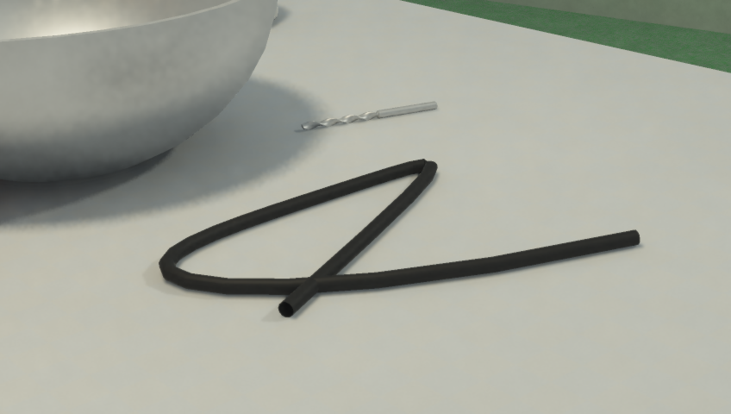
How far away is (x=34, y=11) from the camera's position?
1.861 ft

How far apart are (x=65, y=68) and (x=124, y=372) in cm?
12.4

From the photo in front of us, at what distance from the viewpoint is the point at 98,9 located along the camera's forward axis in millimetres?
572

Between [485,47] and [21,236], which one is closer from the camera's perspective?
[21,236]

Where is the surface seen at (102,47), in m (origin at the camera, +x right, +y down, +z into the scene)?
(-0.089, -0.054, 0.409)

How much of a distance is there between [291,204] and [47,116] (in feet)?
0.294

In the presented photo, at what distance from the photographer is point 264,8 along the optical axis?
46.3cm

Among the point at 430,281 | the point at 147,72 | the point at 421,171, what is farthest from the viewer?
the point at 421,171

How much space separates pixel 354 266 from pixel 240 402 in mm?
86

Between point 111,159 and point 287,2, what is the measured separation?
325mm

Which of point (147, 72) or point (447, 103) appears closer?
point (147, 72)

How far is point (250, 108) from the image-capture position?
55.3cm

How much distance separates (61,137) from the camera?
0.428 metres

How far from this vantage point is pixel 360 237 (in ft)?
1.309

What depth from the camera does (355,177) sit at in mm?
465

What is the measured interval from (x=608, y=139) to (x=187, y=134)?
17.0 cm

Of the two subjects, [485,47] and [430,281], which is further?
[485,47]

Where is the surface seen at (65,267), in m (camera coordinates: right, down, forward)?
(-0.099, 0.020, 0.398)

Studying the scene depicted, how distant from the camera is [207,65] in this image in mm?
440

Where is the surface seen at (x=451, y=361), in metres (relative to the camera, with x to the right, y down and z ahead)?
(0.023, 0.042, 0.331)

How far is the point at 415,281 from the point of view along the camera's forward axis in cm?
37.4

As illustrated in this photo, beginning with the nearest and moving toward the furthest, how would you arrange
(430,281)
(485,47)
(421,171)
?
(430,281)
(421,171)
(485,47)

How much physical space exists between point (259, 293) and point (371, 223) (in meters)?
0.055
